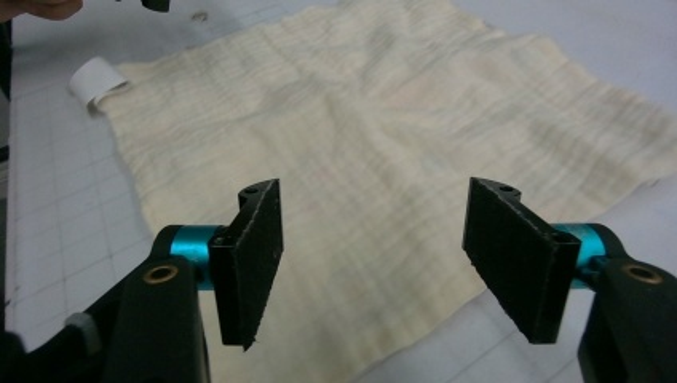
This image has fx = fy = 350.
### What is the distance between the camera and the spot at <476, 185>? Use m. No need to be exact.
0.10m

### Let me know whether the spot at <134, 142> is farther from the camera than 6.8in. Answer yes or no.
Yes

